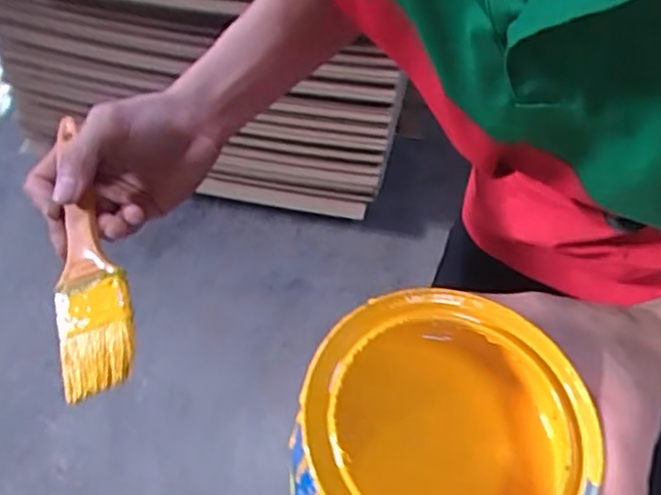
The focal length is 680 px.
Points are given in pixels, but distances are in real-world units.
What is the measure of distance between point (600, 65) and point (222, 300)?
1.337 metres

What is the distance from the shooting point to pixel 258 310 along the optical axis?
5.140 feet

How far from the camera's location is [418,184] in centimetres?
174.0

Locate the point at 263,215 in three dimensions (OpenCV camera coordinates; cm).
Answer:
(-17.0, -8.2, 172.8)

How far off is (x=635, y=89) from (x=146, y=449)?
1.309m

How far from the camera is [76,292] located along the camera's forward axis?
41.2 cm

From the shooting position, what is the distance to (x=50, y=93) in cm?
147.9

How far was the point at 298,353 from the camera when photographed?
4.925 feet

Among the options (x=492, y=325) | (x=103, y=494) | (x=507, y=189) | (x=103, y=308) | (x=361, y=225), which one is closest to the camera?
(x=492, y=325)

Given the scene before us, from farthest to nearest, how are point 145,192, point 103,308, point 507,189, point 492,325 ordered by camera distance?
1. point 507,189
2. point 145,192
3. point 103,308
4. point 492,325

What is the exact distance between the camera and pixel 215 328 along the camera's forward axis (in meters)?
1.524

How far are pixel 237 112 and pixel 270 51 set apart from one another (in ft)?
0.179

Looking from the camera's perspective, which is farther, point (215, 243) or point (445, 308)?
point (215, 243)

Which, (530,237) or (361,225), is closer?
(530,237)

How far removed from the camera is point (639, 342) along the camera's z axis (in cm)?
29.9

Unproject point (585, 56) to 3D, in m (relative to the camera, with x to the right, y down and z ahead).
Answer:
(0.113, -0.085, 0.303)

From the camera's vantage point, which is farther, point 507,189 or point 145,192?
point 507,189

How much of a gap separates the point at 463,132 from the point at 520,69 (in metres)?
0.093

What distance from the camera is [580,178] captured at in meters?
0.422

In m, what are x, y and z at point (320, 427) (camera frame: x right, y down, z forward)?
(-0.004, 0.063, 0.240)

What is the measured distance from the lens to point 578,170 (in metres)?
0.412

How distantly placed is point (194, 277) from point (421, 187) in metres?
0.608

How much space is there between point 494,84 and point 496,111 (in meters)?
0.023
